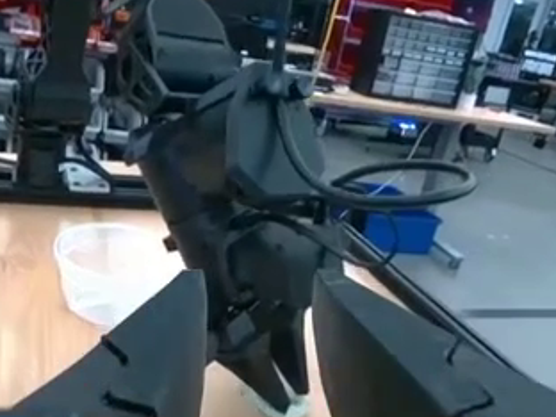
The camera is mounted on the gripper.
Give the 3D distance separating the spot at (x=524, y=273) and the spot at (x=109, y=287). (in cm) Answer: 297 centimetres
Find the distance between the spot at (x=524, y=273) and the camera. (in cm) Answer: 308 centimetres
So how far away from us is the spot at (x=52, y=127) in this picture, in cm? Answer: 64 centimetres
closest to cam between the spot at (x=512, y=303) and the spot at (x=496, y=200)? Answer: the spot at (x=512, y=303)
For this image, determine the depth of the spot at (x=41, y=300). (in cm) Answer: 47 centimetres
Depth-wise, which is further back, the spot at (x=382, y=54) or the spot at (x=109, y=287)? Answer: the spot at (x=382, y=54)
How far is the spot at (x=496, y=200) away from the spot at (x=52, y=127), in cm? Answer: 404 centimetres
